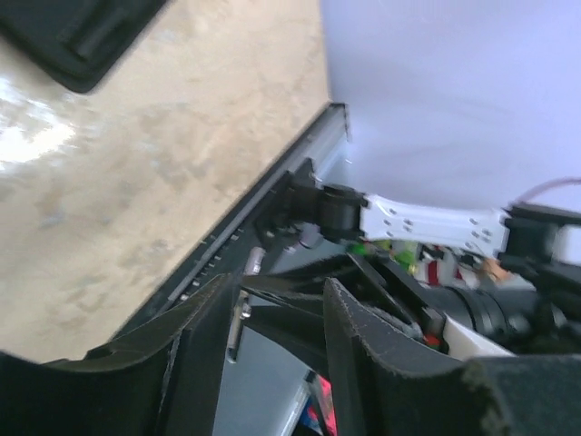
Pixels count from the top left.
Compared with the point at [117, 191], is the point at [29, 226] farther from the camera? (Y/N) N
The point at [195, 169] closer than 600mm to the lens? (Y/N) Y
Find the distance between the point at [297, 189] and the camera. I'd estimate 612mm.
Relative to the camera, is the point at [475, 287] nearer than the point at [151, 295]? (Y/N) Y
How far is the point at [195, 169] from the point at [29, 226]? approx 187mm
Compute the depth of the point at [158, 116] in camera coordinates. 365mm or so.
